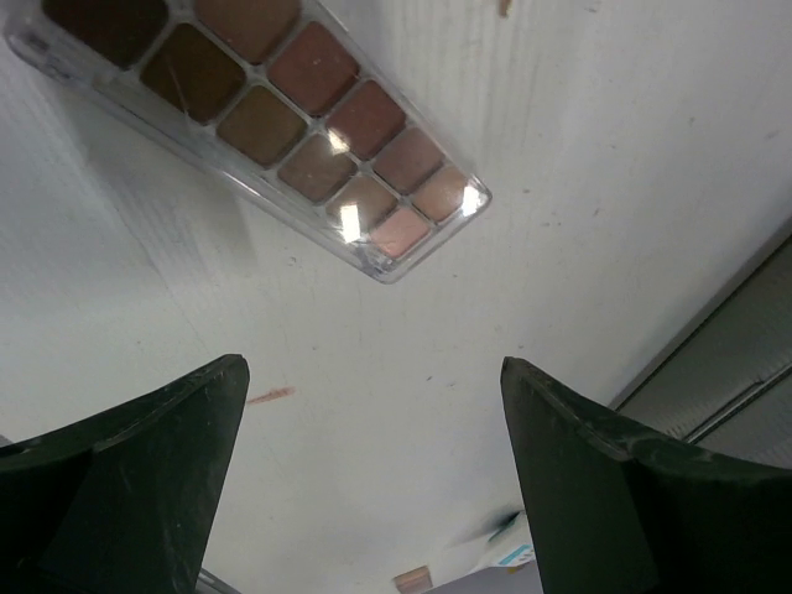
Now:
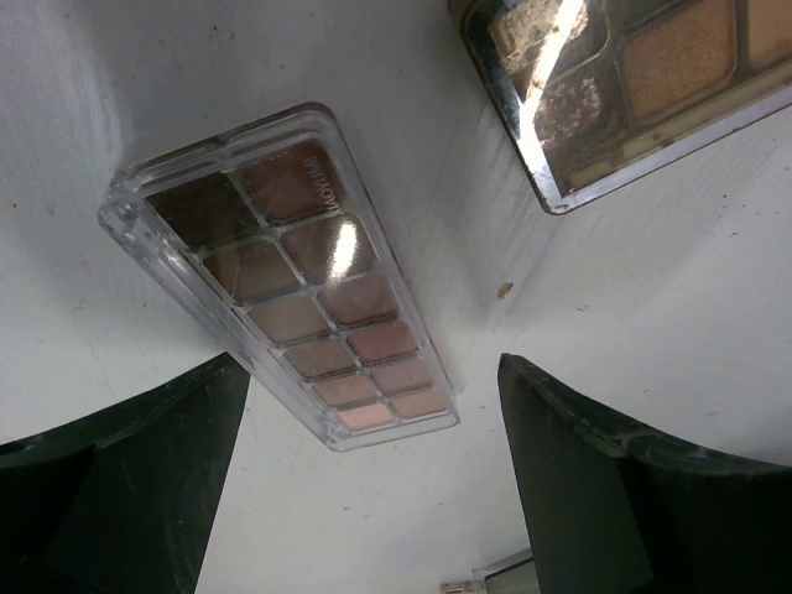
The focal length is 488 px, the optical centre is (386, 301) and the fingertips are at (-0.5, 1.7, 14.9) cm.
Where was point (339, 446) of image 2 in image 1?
[388, 277]
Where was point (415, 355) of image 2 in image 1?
[406, 125]
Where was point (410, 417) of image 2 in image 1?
[443, 218]
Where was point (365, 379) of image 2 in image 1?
[374, 180]
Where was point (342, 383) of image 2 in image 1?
[353, 193]
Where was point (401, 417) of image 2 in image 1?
[435, 221]
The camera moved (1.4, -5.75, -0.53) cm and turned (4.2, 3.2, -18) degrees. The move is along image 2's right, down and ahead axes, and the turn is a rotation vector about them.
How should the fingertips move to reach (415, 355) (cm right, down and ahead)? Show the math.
In image 1: (406, 125)
Lens distortion: small
Without the rotation = (406, 125) rotated by (-4.2, -3.2, 18) degrees = (426, 175)
Shift in y = 175 - 355 = -180 px
Pixels from centre = 175 - 301 = -126 px
Depth = (focal length * move down - pixels from centre * move ahead) / shift = (488 * (-5.75) - (-126) * (-0.53)) / (-180) = (-2806 - 66.78) / (-180) = -2872.78 / (-180) = 16.0 cm
Right of the camera = (x - centre x) * depth / focal length = (415 - 386) * 16.0 / 488 = 1.0 cm
Down from the camera = (y - centre y) * depth / focal length = (355 - 301) * 16.0 / 488 = 1.8 cm
From the fingertips = (right, down, depth) - fingertips = (1.0, 1.8, 16.0) - (-0.5, 1.7, 14.9) = (1.5, 0.1, 1.1) cm
Between the fingers? maybe
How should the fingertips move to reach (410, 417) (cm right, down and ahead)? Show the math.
In image 1: (443, 218)
Lens distortion: small
Without the rotation = (443, 218) rotated by (-4.2, -3.2, 18) degrees = (433, 271)
Shift in y = 271 - 417 = -146 px
Pixels from centre = 271 - 301 = -30 px
Depth = (focal length * move down - pixels from centre * move ahead) / shift = (488 * (-5.75) - (-30) * (-0.53)) / (-146) = (-2806 - 15.9) / (-146) = -2821.9 / (-146) = 19.3 cm
Right of the camera = (x - centre x) * depth / focal length = (410 - 386) * 19.3 / 488 = 0.9 cm
Down from the camera = (y - centre y) * depth / focal length = (417 - 301) * 19.3 / 488 = 4.6 cm
From the fingertips = (right, down, depth) - fingertips = (0.9, 4.6, 19.3) - (-0.5, 1.7, 14.9) = (1.4, 2.9, 4.4) cm
Between the fingers? no
